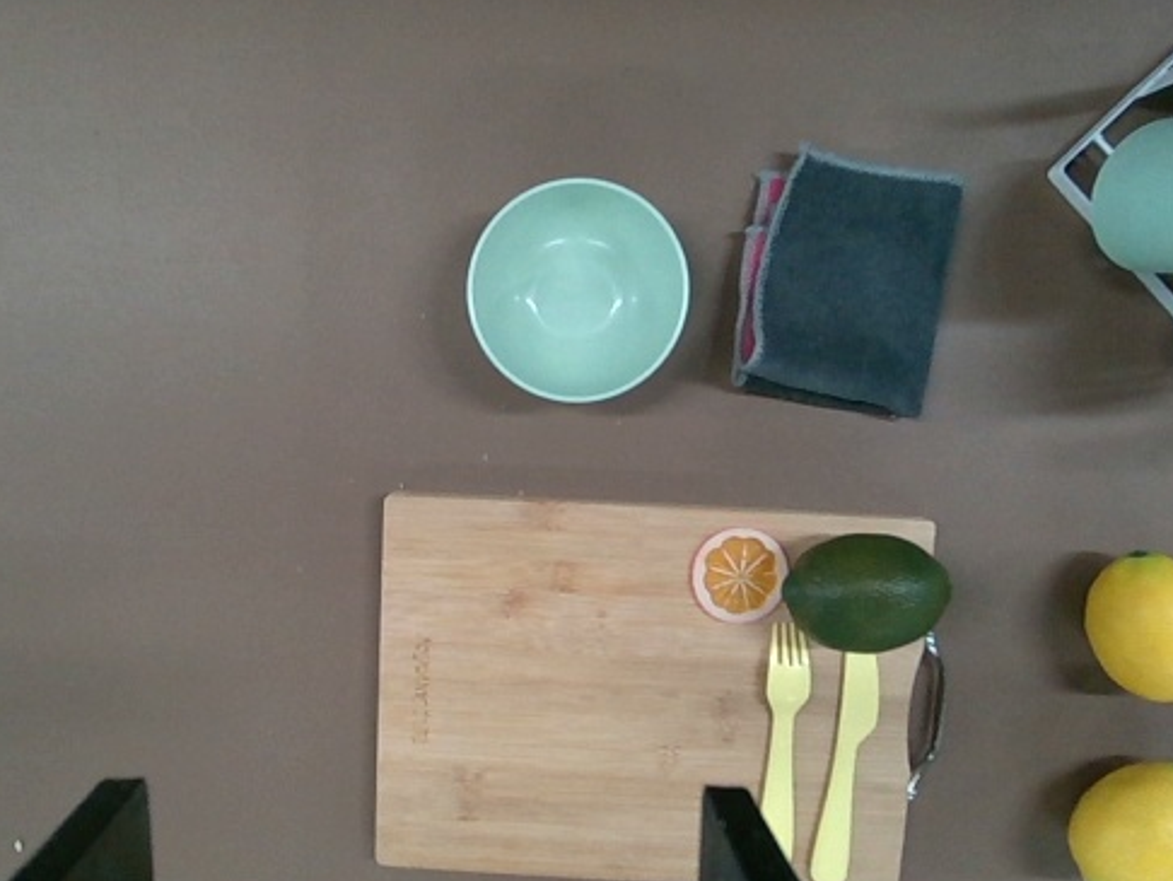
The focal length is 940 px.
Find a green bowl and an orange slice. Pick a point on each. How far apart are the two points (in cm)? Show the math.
Green bowl: pixel (578, 269), depth ≈ 54.5 cm
Orange slice: pixel (739, 566), depth ≈ 55.6 cm
Difference across the image ≈ 20.0 cm
Depth difference = 55.6 − 54.5 = 1.1 cm
Total distance = √(difference across the image² + depth difference²) = √(20.0² + 1.1²) = 20.0 cm
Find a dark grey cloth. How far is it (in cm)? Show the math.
Pixel: (841, 300)
Edge pixels: (820, 403), (866, 166)
Span in the image = √((866 − 820)² + (403 − 166)²) = 241 px
Actual span ≈ 14.1 cm
Distance = focal length × actual span ÷ span in the image = 940 × 14.1 ÷ 241 = 55.0 cm
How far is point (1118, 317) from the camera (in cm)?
54.9
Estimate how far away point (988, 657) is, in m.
0.575
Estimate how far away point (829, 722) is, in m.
0.567
